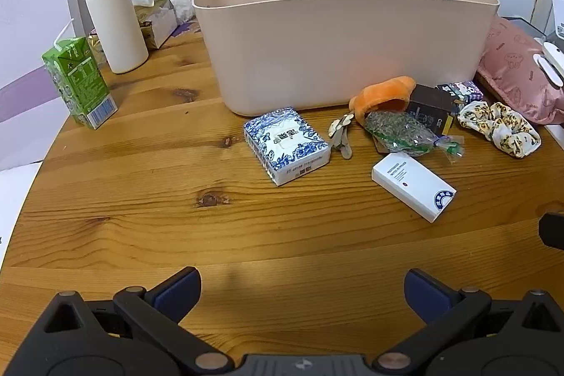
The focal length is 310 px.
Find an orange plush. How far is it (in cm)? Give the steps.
Position in the image: (382, 97)
Opposite edges: (377, 83), (388, 111)
Size in pixels = √((388 - 377)² + (111 - 83)²) = 30 px
Actual size ≈ 2.5 cm
Depth = focal length × actual size / size in pixels = 310 × 2.5 / 30 = 25.8 cm
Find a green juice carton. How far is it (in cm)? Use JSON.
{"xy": [81, 82], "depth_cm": 26.0}
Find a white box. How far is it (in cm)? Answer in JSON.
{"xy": [413, 186], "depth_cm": 21.7}
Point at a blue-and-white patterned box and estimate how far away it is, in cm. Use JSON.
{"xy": [286, 144], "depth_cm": 23.6}
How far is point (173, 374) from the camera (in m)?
0.053
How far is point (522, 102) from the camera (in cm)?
25.4
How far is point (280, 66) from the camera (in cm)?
23.9
